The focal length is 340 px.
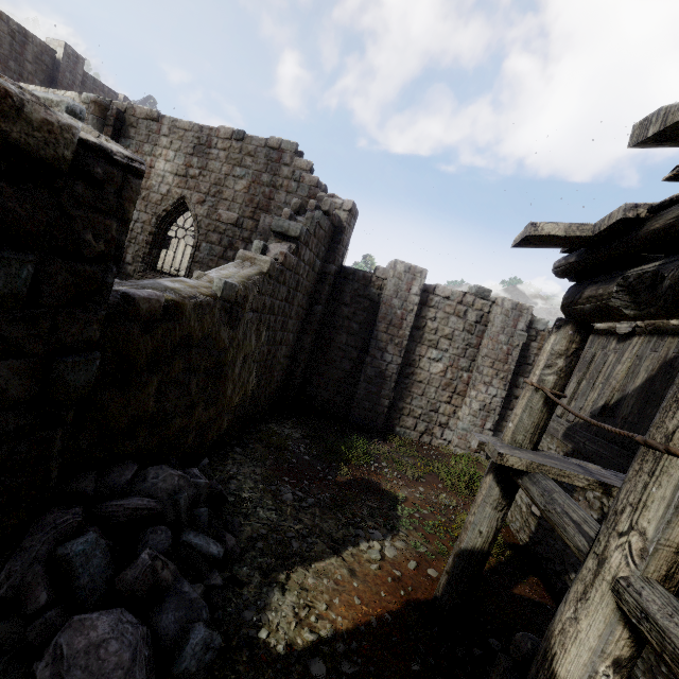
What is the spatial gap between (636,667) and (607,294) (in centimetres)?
458

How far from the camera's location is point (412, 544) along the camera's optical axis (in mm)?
6250

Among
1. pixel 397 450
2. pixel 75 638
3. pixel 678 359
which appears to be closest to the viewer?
pixel 75 638

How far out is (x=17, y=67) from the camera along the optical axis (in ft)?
58.4

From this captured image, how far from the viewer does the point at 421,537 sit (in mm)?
6578

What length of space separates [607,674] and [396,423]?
1120 centimetres

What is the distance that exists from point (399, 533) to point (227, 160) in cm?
1282

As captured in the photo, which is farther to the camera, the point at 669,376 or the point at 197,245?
the point at 197,245

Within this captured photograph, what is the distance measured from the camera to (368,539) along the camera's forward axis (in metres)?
6.12

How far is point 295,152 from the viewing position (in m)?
11.9

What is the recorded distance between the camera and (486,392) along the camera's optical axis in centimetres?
1294

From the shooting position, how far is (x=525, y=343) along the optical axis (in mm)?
13234

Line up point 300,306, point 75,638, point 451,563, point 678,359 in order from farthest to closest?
point 300,306
point 678,359
point 451,563
point 75,638

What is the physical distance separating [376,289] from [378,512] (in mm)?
7897

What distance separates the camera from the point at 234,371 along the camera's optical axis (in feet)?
24.6

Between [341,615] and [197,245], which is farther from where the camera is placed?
[197,245]

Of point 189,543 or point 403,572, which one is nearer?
point 189,543

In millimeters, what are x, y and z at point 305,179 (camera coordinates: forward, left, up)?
(11836, 1202, 5567)

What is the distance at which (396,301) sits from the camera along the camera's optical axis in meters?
12.4

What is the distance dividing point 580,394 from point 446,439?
698cm

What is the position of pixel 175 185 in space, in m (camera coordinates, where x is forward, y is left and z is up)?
(12.73, 6.14, 5.79)

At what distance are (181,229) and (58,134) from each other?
2122 cm

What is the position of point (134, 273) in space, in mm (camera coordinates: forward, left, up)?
(13070, 7903, 2553)
